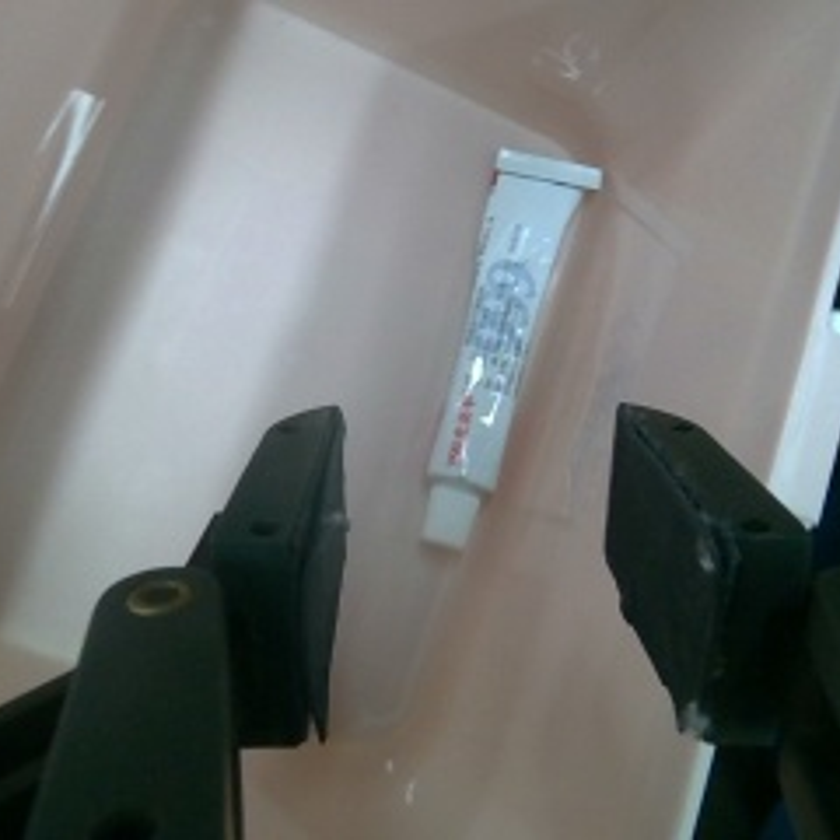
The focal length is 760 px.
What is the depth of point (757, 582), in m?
0.073
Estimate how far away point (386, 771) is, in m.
0.225
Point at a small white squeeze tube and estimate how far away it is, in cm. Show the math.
Pixel: (502, 344)
Opposite edges: (466, 541), (551, 158)
Size in pixels = √((551 − 466)² + (541 − 158)²) = 392 px
Real size ≈ 12.4 cm
Distance = focal length × real size / size in pixels = 760 × 12.4 / 392 = 24.0 cm
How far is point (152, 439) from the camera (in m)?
0.218
